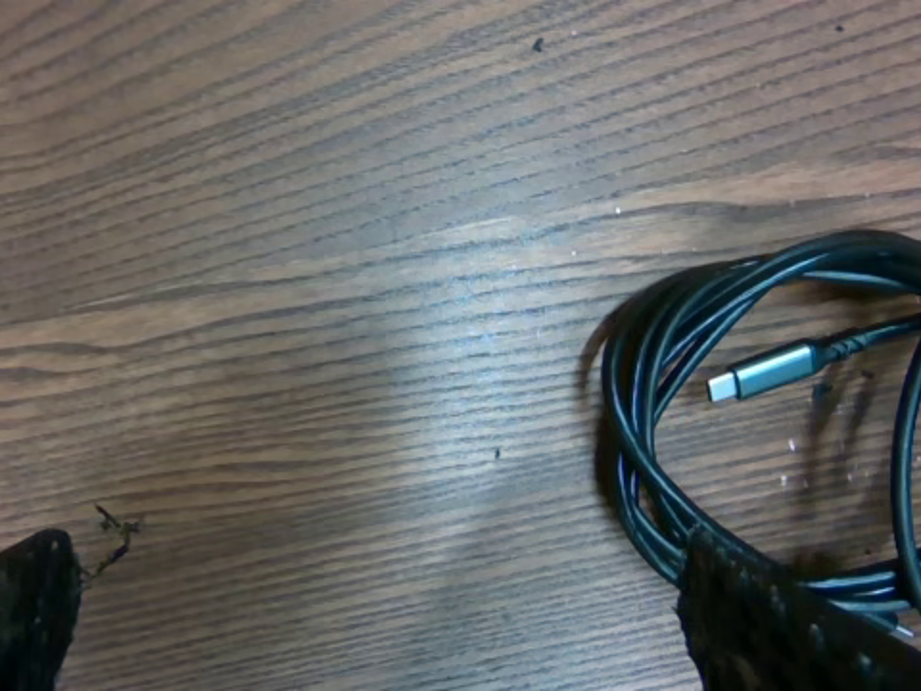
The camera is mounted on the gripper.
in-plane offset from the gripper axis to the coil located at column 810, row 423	12.9 cm to the right, 3.1 cm down
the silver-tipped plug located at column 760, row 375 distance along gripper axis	8.0 cm
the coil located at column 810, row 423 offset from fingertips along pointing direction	8.8 cm
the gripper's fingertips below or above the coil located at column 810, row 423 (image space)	below
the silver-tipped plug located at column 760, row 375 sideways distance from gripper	10.4 cm to the right
